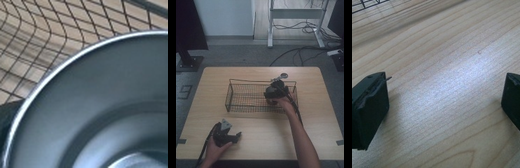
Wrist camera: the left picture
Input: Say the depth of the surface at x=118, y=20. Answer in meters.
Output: 0.22 meters
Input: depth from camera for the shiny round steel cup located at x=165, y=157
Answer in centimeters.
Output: 10 centimeters
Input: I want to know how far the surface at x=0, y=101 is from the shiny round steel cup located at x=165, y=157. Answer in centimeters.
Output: 14 centimeters
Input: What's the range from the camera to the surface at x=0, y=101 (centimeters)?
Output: 21 centimeters
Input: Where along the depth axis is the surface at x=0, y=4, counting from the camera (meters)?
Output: 0.25 meters
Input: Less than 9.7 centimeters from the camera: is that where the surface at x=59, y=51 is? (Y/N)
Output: N
